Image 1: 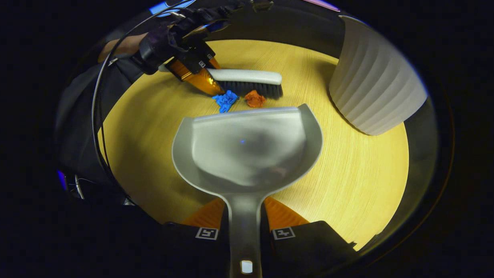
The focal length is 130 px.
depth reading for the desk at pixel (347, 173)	0.18 m.
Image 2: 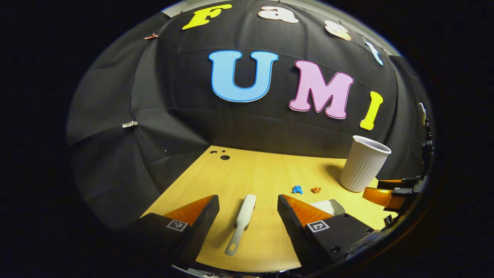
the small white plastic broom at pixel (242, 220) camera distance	0.25 m.
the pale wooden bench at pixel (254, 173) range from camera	0.54 m.
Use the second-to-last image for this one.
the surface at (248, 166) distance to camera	0.17 m.
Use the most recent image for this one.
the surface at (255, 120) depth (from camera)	0.63 m.
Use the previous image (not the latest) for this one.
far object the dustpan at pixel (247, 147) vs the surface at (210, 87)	The surface at (210, 87).
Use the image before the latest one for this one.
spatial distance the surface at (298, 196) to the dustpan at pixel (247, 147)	0.12 m.
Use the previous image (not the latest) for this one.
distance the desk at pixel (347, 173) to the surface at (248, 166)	0.19 m.
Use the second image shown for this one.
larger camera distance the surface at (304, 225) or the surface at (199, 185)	The surface at (199, 185).
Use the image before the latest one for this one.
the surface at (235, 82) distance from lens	0.22 m.
